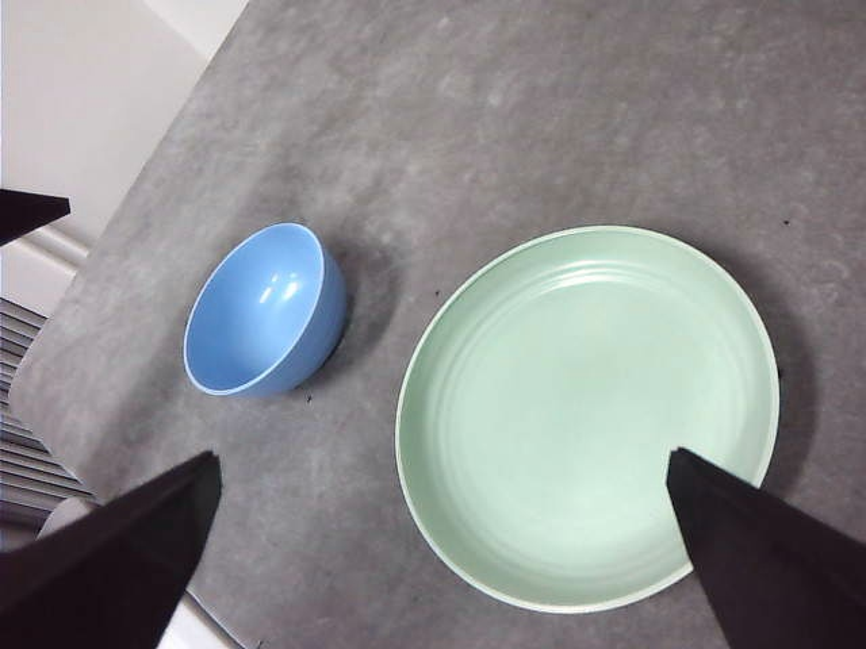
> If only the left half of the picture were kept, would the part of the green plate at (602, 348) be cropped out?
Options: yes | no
yes
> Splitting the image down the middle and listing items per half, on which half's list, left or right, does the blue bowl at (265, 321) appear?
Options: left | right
left
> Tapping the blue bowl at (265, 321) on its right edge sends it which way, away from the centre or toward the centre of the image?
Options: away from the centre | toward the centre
away from the centre
